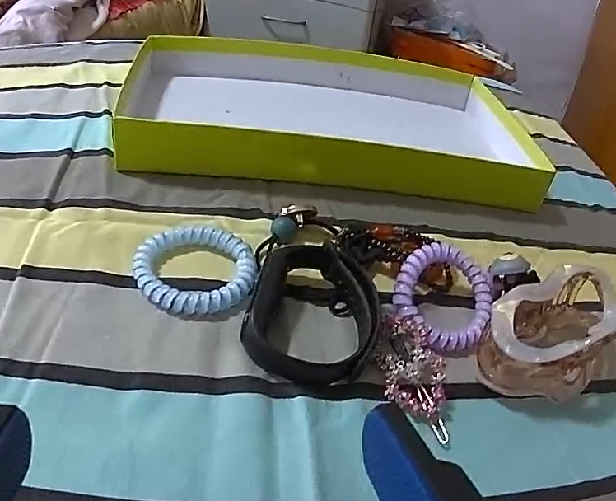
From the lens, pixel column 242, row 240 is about 25.0 cm away.
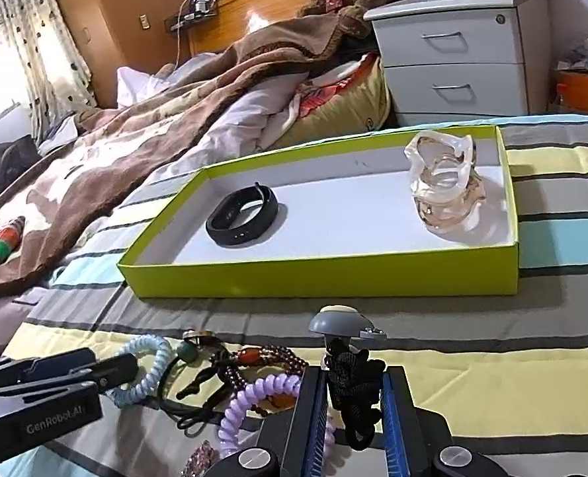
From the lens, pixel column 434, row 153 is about 26.8 cm away.
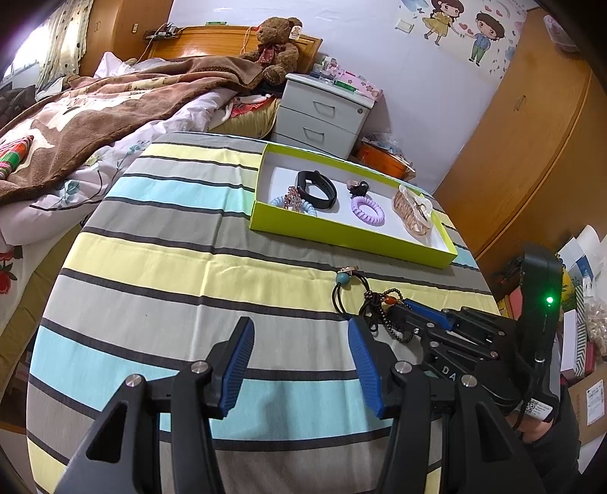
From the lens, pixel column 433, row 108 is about 101.4 cm away.
